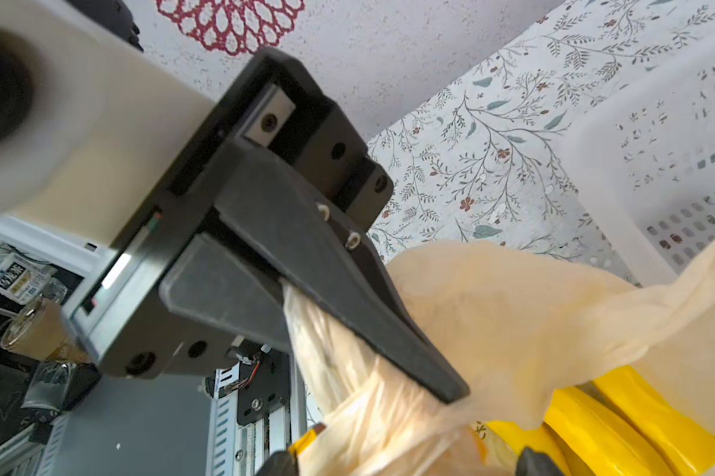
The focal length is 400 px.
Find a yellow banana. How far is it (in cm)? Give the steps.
Location: (645, 469)
Opposite edges: (587, 463), (629, 425)
Apparent span = sqrt((629 - 587)^2 + (463 - 425)^2) = 57 px
Actual span ≈ 3.0 cm
Distance from the camera = focal length * actual span / apparent span = 400 * 3.0 / 57 = 21.1 cm
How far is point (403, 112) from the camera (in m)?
0.707
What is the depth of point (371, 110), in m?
0.690
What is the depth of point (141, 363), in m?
0.120
